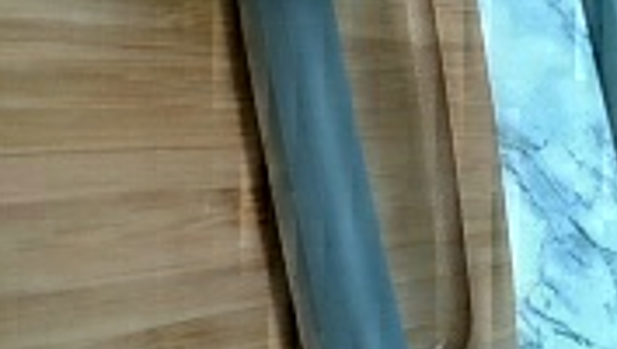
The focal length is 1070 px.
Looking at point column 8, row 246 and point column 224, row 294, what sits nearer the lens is point column 8, row 246.
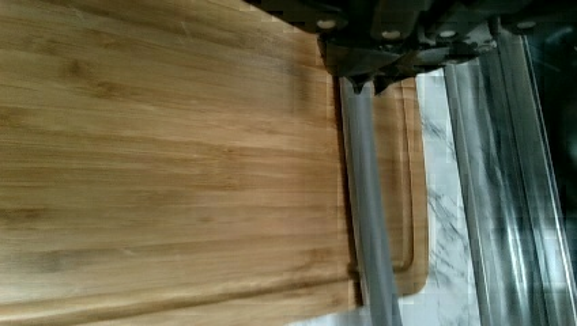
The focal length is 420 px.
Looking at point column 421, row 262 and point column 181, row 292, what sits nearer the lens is point column 181, row 292.
